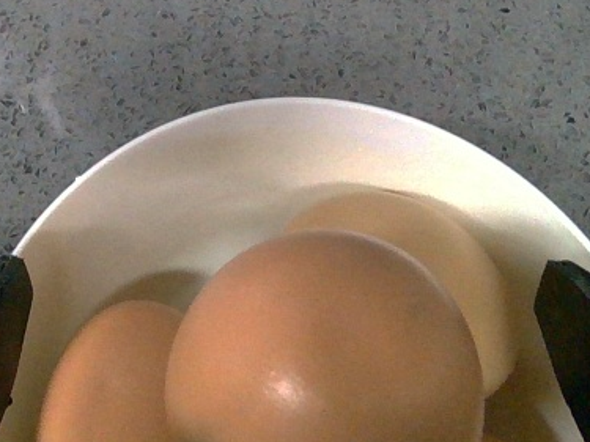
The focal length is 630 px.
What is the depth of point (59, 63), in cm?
20.3
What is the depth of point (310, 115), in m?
0.128
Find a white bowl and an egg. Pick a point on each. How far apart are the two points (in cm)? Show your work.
White bowl: at (213, 183), depth ≈ 13.6 cm
Egg: at (324, 368), depth ≈ 7.3 cm
Difference in the image plane ≈ 2.2 cm
Depth difference = 13.6 - 7.3 = 6.3 cm
Total distance = √(difference in the image plane² + depth difference²) = √(2.2² + 6.3²) = 6.7 cm
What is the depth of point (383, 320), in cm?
7.6
